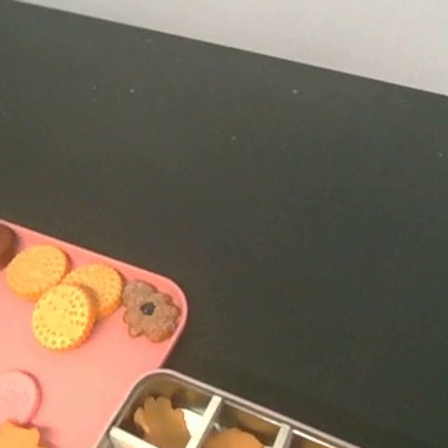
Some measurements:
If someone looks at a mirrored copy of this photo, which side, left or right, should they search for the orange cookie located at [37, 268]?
Right
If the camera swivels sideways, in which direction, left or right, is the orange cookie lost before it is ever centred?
Right
